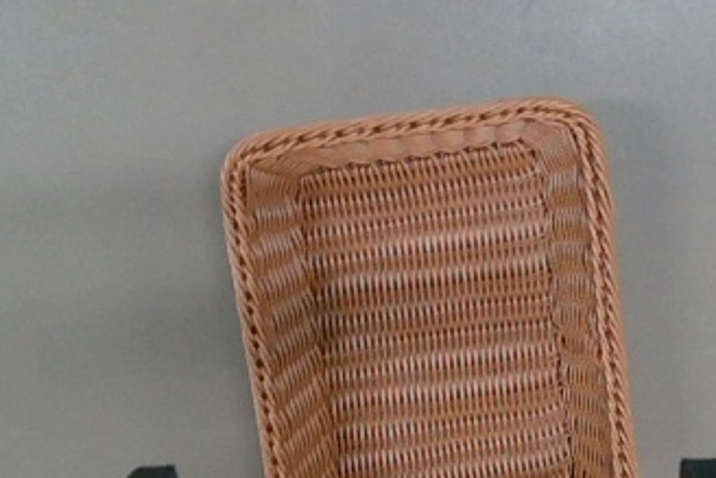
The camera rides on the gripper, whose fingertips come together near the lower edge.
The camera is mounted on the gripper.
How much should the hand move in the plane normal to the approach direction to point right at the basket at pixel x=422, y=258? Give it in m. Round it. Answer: left 0.03 metres / down 0.05 metres
